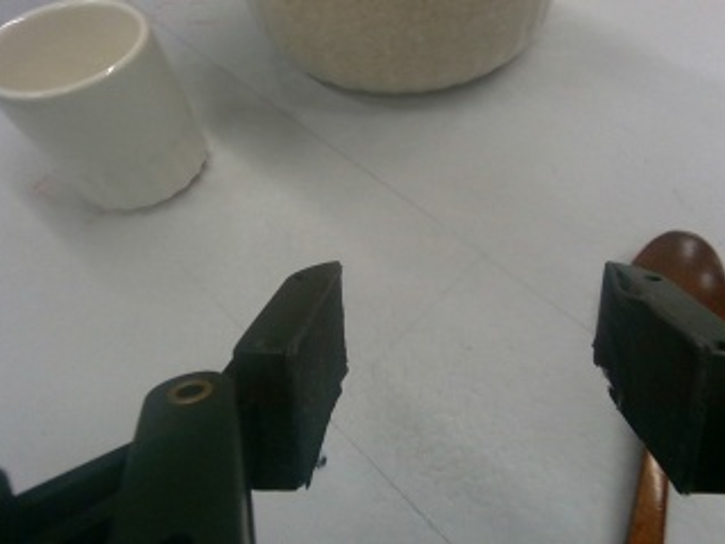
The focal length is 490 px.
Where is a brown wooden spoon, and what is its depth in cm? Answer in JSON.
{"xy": [676, 255], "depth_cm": 18.4}
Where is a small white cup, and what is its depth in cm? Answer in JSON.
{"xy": [60, 41], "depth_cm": 20.8}
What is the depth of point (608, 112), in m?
0.258
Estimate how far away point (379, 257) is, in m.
0.215
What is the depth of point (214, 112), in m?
0.267
